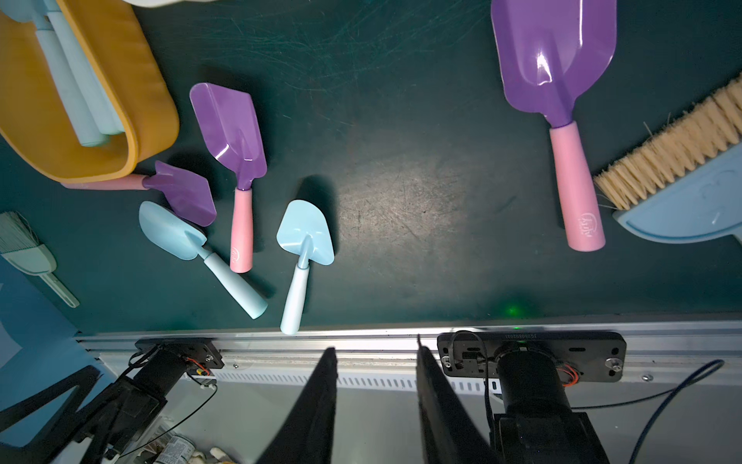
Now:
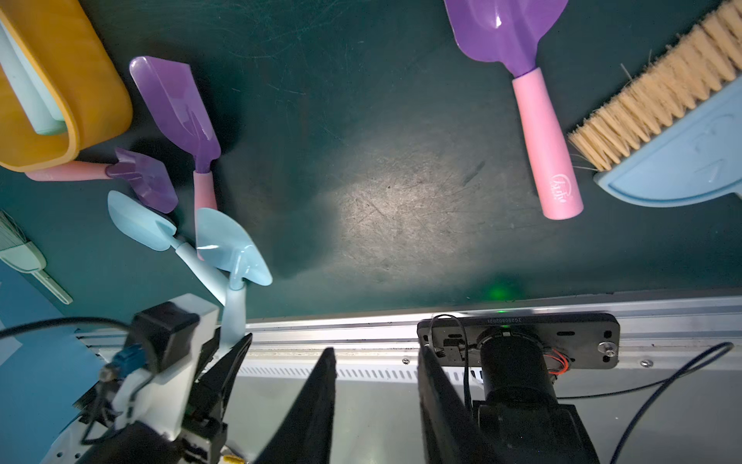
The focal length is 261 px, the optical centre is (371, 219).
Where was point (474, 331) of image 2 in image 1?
[492, 346]
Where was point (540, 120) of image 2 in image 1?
[573, 165]
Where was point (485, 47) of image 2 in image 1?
[530, 100]
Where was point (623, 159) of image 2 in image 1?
[640, 201]
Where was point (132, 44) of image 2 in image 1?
[188, 68]
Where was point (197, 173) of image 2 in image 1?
[239, 190]
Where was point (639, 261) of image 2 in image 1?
[646, 288]
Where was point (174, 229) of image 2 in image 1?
[204, 239]
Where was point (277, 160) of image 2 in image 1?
[319, 182]
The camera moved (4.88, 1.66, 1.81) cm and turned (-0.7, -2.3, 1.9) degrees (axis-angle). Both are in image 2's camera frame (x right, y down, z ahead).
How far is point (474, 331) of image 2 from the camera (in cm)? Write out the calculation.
Match in image 1: (492, 346)
Lens distortion: small, but non-square pixels can throw off triangulation
Depth ≈ 29.6 cm
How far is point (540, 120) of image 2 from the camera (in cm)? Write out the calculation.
Match in image 1: (573, 165)
Lens distortion: small
Without the rotation = (573, 165) rotated by (0.7, 2.3, -1.9) degrees = (589, 153)
Disparity in x = 589 - 540 = 49 px
Pixels from centre = 589 - 371 = 218 px
Depth = (focal length · move right - pixels from centre · move ahead) / disparity = (261 · 4.88 - 218 · 1.81) / 49 = (1273.68 - 394.58) / 49 = 879.1 / 49 = 17.9 cm
